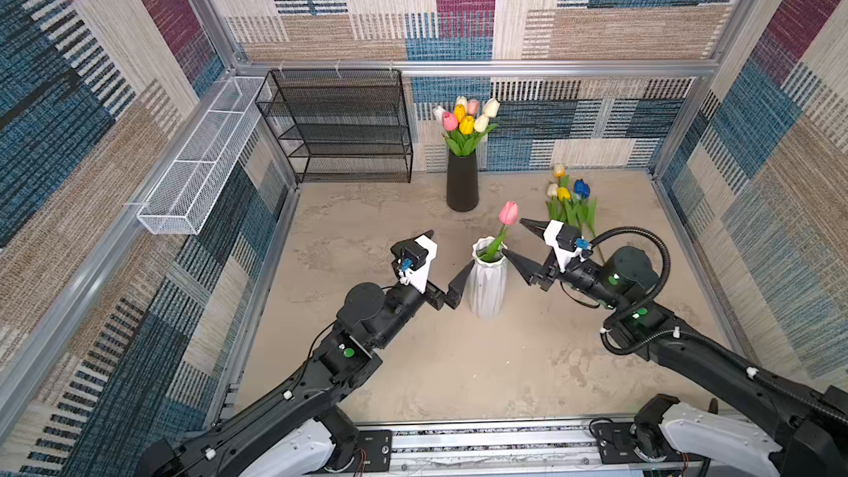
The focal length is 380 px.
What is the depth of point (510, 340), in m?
0.890
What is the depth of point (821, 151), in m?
0.706
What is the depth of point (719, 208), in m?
1.002
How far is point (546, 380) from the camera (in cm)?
83.7
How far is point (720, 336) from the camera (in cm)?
91.3
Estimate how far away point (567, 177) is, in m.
1.221
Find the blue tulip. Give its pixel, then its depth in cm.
(581, 188), 113.6 cm
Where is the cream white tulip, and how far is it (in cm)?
(492, 106), 93.1 cm
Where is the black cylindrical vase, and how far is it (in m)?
(462, 188), 1.124 m
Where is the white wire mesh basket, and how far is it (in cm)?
(234, 114), 89.1 cm
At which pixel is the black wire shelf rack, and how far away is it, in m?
(334, 126), 1.131 m
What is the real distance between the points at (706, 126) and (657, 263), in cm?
39.8
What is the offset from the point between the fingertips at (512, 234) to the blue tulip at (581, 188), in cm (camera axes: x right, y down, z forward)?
26.6, -11.1, 45.2
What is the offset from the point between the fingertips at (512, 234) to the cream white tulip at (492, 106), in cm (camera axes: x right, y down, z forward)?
-1.7, -29.9, 24.8
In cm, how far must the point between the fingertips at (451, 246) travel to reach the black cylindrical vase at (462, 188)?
45.6
